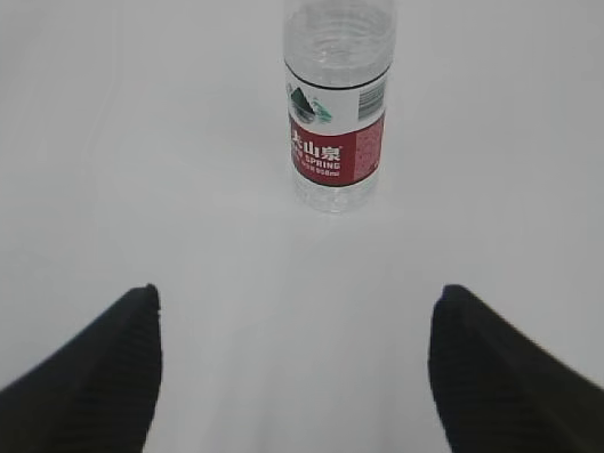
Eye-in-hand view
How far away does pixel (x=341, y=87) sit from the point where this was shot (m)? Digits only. 0.304
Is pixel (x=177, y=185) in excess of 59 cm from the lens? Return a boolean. False
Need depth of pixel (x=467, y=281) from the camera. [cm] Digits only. 37.3
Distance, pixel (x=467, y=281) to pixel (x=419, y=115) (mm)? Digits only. 154
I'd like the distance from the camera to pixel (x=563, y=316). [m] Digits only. 0.357
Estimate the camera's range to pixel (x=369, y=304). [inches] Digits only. 14.4
